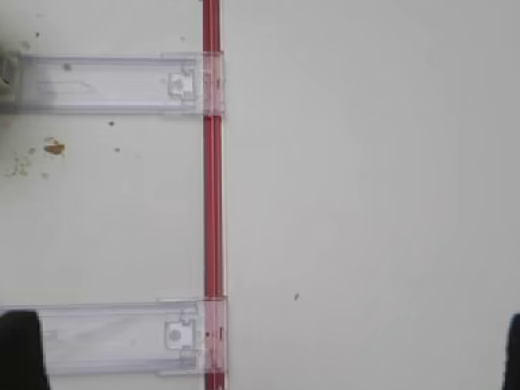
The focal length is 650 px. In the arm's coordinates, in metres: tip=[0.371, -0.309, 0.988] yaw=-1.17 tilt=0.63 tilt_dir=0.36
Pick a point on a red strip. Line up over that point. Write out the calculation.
Red strip: pixel (214, 258)
Where the gripper would land: (259, 355)
Error right in the image: about -0.026 m
Error up in the image: about 0.050 m
Image right, in the arm's axes = (cos(yaw), sin(yaw)) = (cos(-1.17), sin(-1.17)) = (0.390, -0.921)
Image up, in the arm's axes = (-sin(yaw), cos(yaw)) = (0.921, 0.390)
Move = error right * image right + error up * image up = -0.026 * (0.390, -0.921) + 0.050 * (0.921, 0.390) = (0.036, 0.043) m
Target = tip + move = (0.371, -0.309) + (0.036, 0.043) = (0.407, -0.266) m
Distance to move = sqrt(0.036^2 + 0.043^2) = 0.056 m
Lined up already (within 0.02 m)? 0.056 >= 0.02, so no
